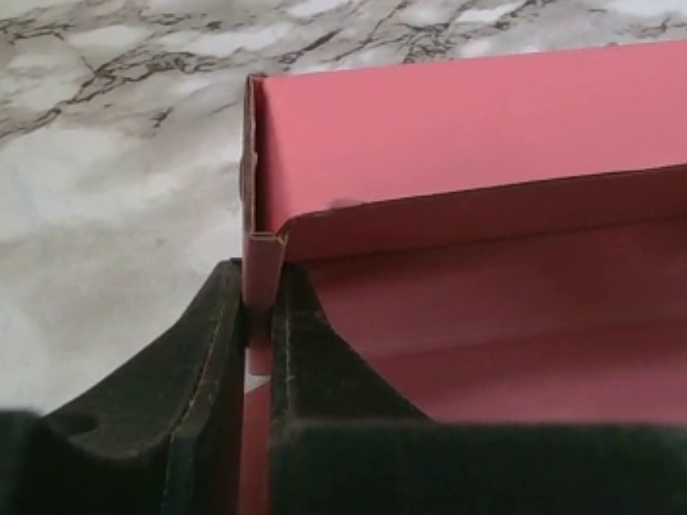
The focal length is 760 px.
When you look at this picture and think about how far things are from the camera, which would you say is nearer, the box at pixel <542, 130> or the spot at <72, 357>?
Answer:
the box at pixel <542, 130>
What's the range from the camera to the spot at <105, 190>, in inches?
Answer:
7.7 inches
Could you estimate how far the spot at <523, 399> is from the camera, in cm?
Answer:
17.1 centimetres
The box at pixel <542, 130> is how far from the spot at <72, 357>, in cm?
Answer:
12.4 centimetres
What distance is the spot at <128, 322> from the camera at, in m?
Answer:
0.180 metres
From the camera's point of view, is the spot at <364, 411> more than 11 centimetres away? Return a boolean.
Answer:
false
